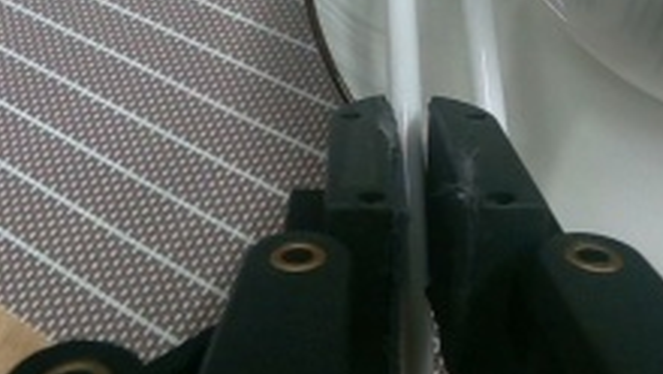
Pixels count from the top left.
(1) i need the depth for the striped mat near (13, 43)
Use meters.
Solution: It's about 0.17 meters away.
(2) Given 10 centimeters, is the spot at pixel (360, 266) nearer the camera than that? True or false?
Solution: True.
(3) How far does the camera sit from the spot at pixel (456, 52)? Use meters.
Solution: It's 0.15 meters away.
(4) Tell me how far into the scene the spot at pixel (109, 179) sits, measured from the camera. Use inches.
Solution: 6 inches or so.
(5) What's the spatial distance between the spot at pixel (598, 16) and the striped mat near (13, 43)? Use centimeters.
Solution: approx 15 centimeters
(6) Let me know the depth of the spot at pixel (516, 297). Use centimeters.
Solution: It's about 8 centimeters away.
